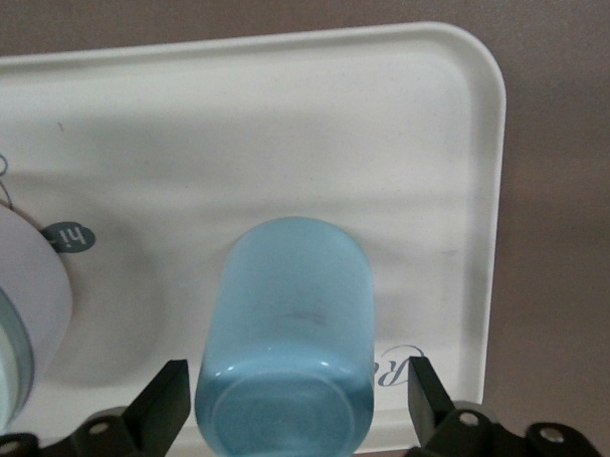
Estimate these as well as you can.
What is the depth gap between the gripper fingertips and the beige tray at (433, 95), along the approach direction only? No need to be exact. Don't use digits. ten millimetres
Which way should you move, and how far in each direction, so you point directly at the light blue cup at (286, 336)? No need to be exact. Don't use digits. one millimetre to the left, thirty-two millimetres up
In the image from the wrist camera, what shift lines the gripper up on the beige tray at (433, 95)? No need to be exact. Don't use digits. fifty-six millimetres to the right, one hundred fourteen millimetres up
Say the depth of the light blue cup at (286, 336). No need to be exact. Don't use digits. one hundred fifteen millimetres
